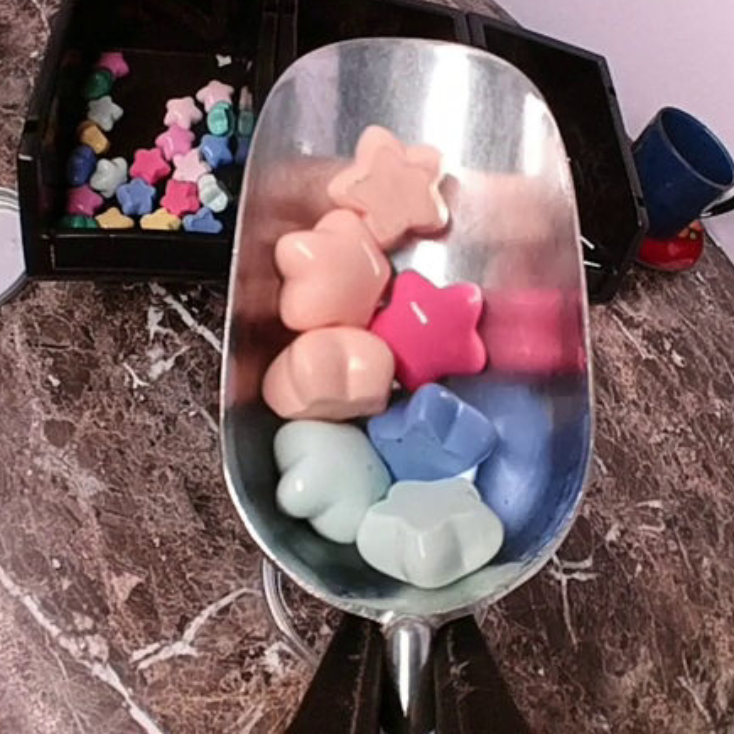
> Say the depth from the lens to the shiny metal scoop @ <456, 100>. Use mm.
Its depth is about 102 millimetres.
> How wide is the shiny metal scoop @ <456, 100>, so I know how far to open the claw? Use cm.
Somewhere near 6 centimetres.
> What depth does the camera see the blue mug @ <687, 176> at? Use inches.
Estimated at 16 inches.
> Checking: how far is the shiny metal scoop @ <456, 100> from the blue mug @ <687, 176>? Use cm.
It's about 38 centimetres.
